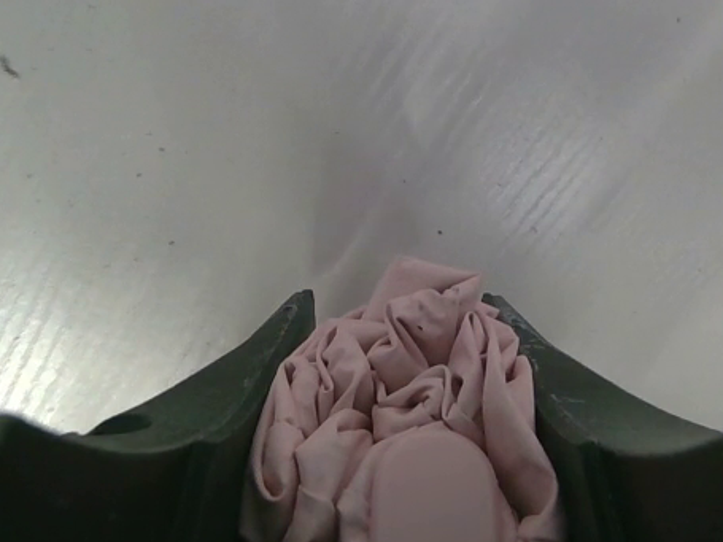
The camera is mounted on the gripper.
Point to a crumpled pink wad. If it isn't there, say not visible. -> x=328, y=450
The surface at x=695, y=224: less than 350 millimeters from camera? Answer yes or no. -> Yes.
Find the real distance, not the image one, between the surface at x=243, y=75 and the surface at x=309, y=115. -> About 16 millimeters.
